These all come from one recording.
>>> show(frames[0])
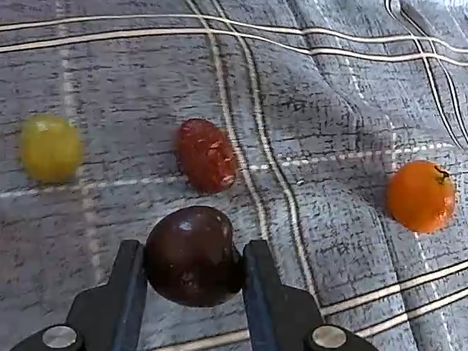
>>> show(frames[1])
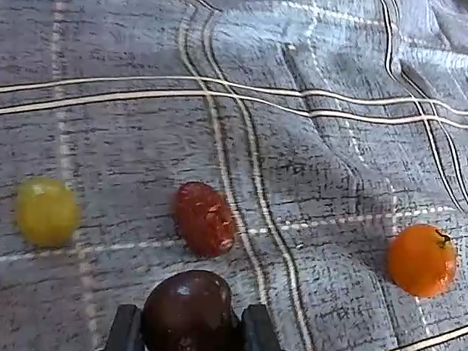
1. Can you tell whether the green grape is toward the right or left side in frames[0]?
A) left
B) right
A
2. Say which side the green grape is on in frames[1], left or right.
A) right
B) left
B
